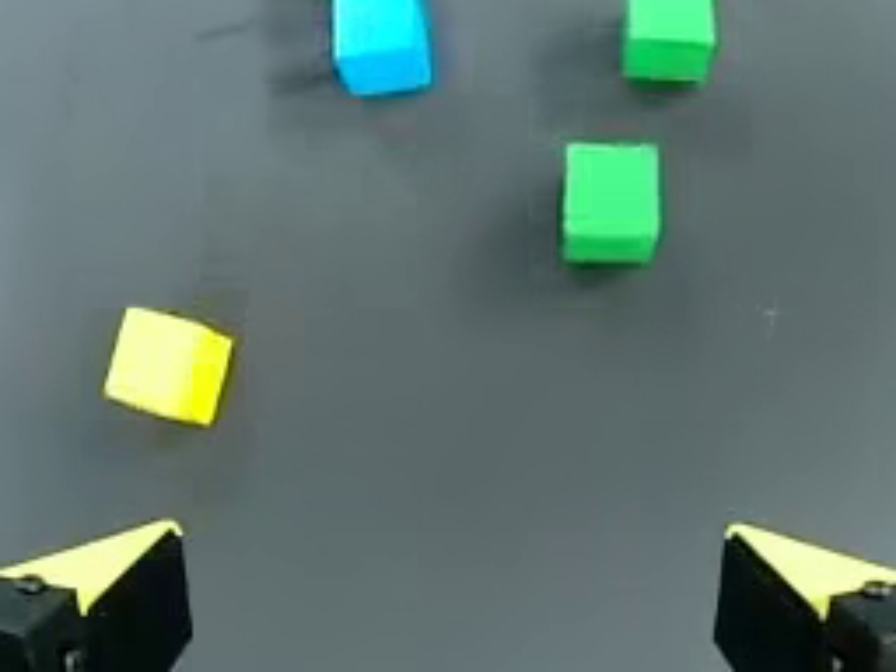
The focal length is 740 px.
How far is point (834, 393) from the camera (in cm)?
22.9
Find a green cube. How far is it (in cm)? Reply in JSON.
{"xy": [614, 201], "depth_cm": 22.6}
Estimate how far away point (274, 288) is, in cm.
26.4
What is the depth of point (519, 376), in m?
0.245
